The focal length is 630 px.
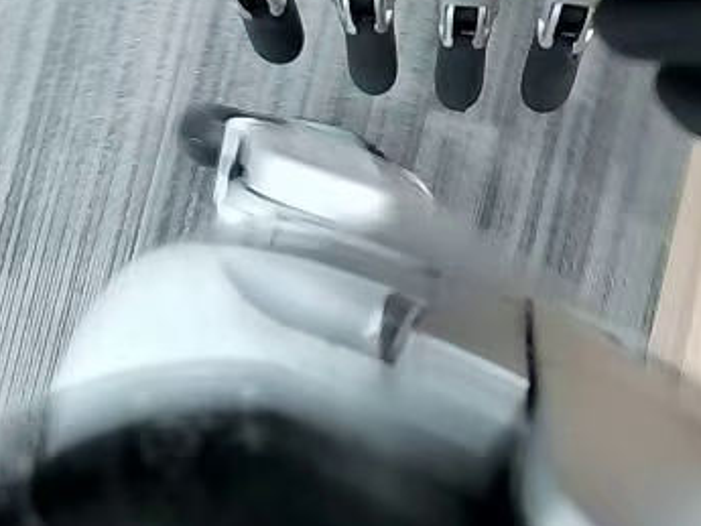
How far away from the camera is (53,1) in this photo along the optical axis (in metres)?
0.604

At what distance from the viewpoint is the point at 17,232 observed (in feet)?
1.976

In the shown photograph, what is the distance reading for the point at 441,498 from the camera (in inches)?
4.06

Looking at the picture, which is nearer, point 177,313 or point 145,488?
point 145,488

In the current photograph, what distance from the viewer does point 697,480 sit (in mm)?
68

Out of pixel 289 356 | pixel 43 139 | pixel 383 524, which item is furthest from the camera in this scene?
pixel 43 139

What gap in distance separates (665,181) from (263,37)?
22.18 inches

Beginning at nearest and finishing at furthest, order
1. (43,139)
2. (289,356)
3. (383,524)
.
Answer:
(383,524) < (289,356) < (43,139)

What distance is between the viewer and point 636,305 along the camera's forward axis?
61.6cm

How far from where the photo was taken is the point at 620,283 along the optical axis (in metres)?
0.616

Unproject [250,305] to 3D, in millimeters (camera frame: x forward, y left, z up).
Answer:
(139, 21, -9)

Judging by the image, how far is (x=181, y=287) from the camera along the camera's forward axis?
14.8cm

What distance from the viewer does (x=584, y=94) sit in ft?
2.029

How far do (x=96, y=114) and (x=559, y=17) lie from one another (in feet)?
1.813

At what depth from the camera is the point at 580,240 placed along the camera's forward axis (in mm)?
616

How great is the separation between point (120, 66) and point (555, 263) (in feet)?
1.472

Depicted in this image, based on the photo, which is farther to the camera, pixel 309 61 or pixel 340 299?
pixel 309 61

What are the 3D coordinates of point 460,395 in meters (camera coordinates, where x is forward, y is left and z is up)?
(0.087, -0.015, -0.018)

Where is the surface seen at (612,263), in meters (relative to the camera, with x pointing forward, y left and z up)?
(0.616, -0.264, 0.001)

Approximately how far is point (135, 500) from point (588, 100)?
0.615m

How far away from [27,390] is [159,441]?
0.555 meters

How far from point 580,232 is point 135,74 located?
1.468ft

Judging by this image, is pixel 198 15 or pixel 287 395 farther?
pixel 198 15
